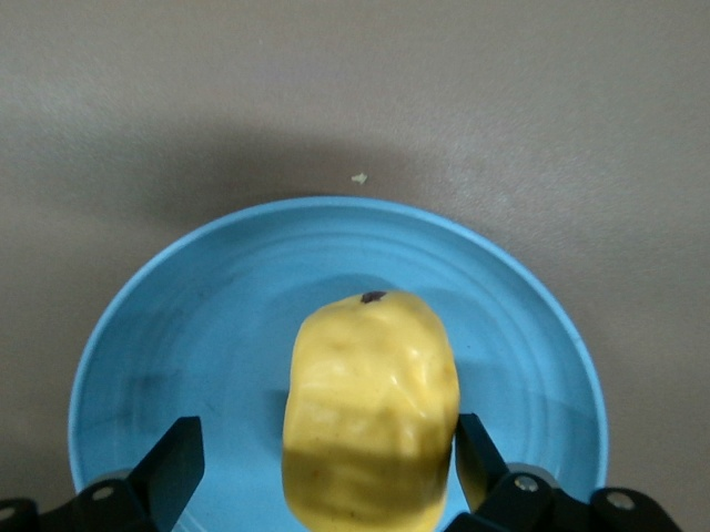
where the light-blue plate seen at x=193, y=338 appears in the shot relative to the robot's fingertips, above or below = Above.
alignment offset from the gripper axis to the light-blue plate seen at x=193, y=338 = 5.2cm left / 3.2cm up.
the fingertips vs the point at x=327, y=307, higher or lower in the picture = Lower.
